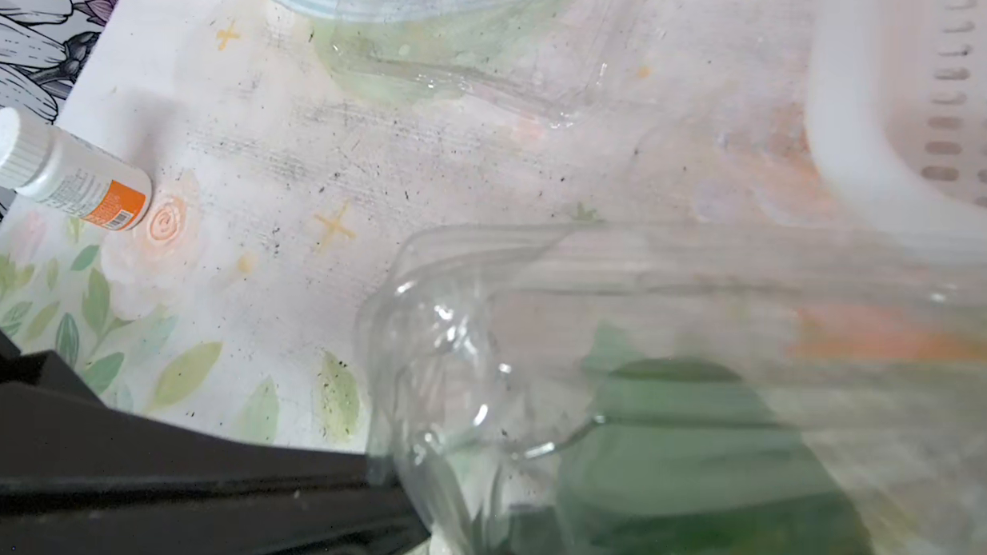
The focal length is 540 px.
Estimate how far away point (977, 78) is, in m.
0.199
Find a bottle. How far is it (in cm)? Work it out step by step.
Pixel: (33, 157)
Edges: (48, 205), (76, 137)
Size in the image = √((76 - 48)² + (205 - 137)²) = 74 px
True size ≈ 4.1 cm
Distance = focal length × true size / size in the image = 540 × 4.1 / 74 = 29.9 cm
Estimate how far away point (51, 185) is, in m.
0.306
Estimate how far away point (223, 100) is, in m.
0.357
